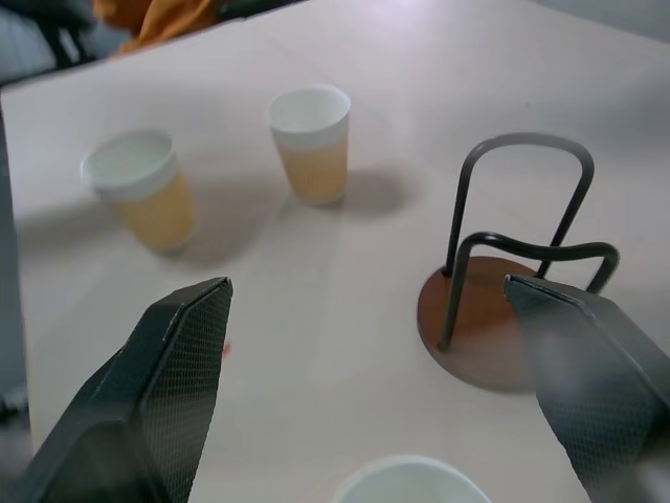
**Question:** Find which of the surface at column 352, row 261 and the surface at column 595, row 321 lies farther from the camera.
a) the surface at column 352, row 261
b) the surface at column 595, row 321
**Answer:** a)

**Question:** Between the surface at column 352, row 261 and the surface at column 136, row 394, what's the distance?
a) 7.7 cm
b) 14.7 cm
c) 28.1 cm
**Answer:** c)

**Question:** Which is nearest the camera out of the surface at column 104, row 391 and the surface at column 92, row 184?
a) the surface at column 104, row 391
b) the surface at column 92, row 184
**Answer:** a)

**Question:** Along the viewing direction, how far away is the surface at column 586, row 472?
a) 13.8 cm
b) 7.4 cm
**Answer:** b)

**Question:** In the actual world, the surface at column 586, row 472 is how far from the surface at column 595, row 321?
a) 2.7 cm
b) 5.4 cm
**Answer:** a)

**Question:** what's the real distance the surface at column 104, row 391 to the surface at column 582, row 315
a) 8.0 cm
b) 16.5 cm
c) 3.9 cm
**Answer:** a)

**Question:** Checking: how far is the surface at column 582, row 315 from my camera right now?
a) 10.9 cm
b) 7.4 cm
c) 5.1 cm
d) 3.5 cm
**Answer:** b)

